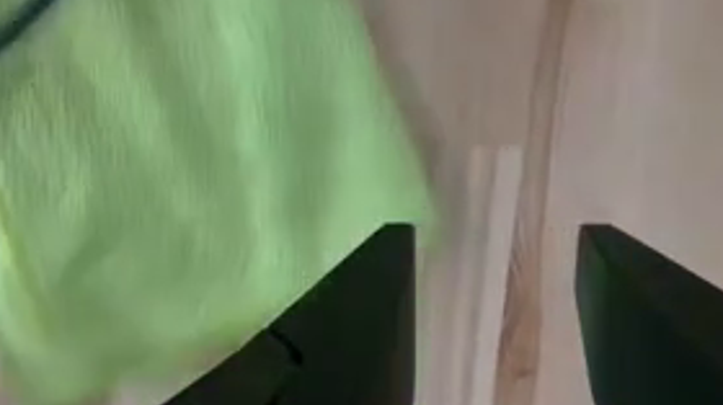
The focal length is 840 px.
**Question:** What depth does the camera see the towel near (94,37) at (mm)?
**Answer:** Roughly 277 mm from the viewpoint.

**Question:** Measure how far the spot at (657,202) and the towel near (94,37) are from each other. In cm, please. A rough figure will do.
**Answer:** ~21 cm

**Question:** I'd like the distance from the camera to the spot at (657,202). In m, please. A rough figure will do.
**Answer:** Somewhere near 0.30 m.

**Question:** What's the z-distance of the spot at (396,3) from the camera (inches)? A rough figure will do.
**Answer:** 11 in or so.

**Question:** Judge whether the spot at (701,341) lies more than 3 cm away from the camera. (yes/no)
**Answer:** Yes

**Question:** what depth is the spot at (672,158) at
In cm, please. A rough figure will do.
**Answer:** The camera is 30 cm from the spot at (672,158).

